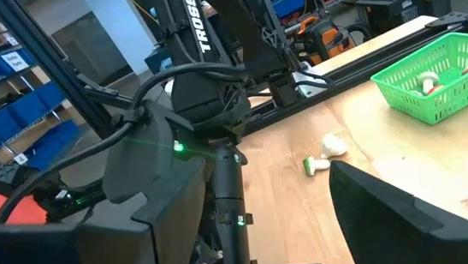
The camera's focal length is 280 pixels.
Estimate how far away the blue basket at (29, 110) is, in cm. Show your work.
Physical size ≈ 29.9 cm
Opposite edges: (22, 98), (35, 121)
Size in pixels = √((35 - 22)² + (121 - 98)²) = 26 px
Depth = focal length · physical size / size in pixels = 280 · 29.9 / 26 = 322.0 cm
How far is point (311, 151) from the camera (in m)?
0.451
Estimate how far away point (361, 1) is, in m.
2.226
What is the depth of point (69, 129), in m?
3.717
